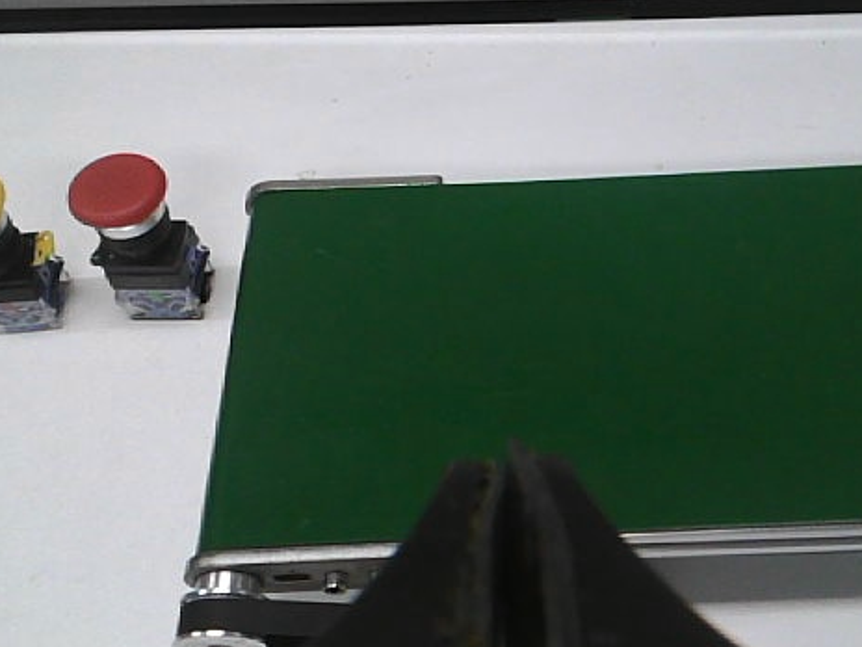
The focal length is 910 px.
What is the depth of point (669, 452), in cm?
30.1
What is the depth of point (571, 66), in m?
0.511
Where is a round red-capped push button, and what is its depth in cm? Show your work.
Location: (119, 190)
Endpoints: (69, 190), (166, 190)
Apparent size = 166 − 69 = 97 px
Physical size ≈ 3.7 cm
Depth = focal length × physical size ÷ apparent size = 910 × 3.7 ÷ 97 = 34.7 cm
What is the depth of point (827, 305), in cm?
33.4
